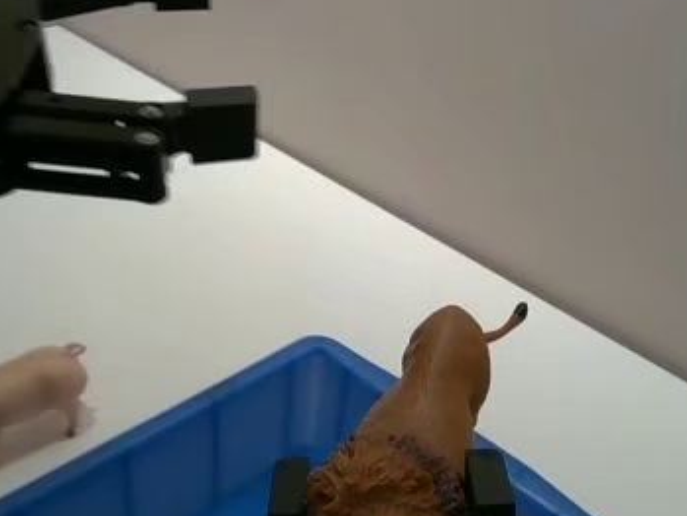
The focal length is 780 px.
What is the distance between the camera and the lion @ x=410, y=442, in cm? 16.6
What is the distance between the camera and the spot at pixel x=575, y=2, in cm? 48.7
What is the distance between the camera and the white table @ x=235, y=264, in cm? 55.7
